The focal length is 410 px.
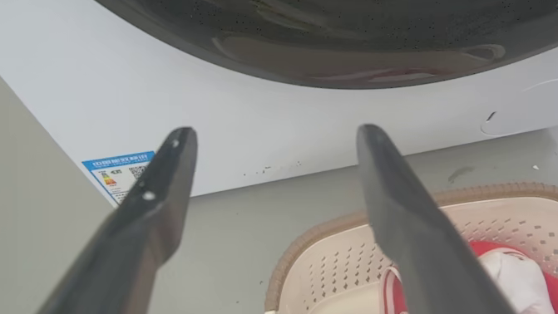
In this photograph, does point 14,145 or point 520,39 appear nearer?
point 520,39

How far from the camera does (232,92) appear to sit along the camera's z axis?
350 mm

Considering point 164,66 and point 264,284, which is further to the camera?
point 264,284

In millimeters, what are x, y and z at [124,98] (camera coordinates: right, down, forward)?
(-126, -48, 332)

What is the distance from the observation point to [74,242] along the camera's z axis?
1.684 feet

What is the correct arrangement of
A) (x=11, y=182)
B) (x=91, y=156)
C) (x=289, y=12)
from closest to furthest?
1. (x=289, y=12)
2. (x=91, y=156)
3. (x=11, y=182)

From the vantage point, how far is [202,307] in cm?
46.7

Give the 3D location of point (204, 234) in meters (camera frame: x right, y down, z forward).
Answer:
(-0.090, 0.094, 0.510)

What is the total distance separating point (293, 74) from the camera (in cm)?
28.9

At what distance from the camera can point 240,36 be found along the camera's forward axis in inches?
10.14

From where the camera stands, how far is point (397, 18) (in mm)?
273

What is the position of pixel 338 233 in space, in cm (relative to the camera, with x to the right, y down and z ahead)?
(5.0, 6.4, 35.3)

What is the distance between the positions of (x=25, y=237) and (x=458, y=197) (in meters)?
0.51

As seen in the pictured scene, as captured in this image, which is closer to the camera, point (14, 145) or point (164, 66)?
point (164, 66)

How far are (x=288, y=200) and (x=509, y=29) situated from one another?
12.64 inches

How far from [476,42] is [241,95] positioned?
19.3 cm

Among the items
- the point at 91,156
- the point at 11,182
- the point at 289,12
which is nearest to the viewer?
the point at 289,12

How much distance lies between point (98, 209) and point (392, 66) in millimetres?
417

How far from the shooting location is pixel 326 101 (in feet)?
1.26

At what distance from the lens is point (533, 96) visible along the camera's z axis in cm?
44.9

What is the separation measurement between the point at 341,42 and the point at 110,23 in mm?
158

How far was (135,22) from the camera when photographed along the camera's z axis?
232 mm

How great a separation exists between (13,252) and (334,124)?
1.390 ft
